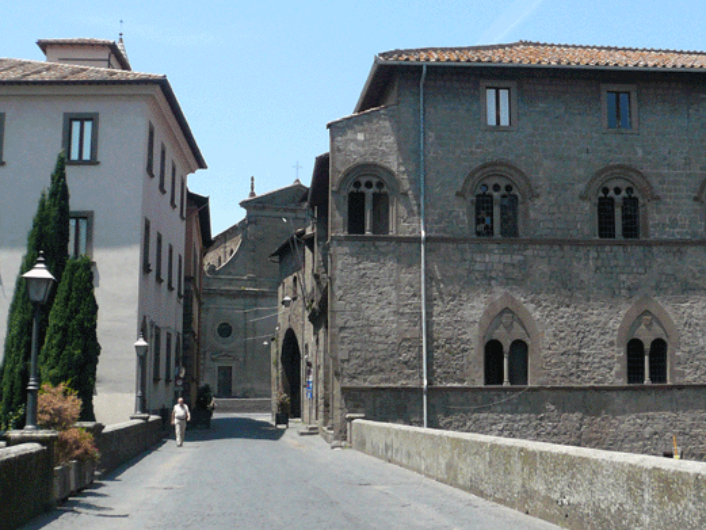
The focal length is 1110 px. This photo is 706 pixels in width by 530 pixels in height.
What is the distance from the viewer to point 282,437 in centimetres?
4004

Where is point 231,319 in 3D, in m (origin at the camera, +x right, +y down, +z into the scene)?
(-7.72, 3.44, 73.24)

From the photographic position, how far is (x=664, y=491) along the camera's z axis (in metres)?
9.05

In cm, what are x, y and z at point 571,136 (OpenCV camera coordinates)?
(689, -407, 3463)

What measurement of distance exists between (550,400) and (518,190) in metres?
6.57

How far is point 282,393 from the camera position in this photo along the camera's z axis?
52090 mm

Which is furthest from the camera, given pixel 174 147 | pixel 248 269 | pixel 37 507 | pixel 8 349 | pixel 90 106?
pixel 248 269

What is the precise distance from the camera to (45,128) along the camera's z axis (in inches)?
1410

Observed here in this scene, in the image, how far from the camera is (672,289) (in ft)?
113

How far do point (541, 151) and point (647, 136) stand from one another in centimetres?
359

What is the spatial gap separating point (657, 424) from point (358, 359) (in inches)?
373

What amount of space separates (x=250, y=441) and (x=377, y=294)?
279 inches

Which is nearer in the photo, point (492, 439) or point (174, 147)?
point (492, 439)

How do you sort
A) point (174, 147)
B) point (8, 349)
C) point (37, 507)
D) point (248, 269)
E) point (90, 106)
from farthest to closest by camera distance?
1. point (248, 269)
2. point (174, 147)
3. point (90, 106)
4. point (8, 349)
5. point (37, 507)

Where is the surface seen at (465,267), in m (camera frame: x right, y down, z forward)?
(3.44, 0.08, 33.93)

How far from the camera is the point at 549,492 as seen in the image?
481 inches

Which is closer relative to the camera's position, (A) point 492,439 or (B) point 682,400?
(A) point 492,439

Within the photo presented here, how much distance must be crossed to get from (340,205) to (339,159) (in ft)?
4.59

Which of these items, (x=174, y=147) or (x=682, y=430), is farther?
(x=174, y=147)

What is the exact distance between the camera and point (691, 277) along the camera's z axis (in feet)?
113

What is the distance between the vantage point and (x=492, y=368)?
34.0 metres

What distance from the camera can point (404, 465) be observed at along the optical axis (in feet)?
73.6

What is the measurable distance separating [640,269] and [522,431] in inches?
249
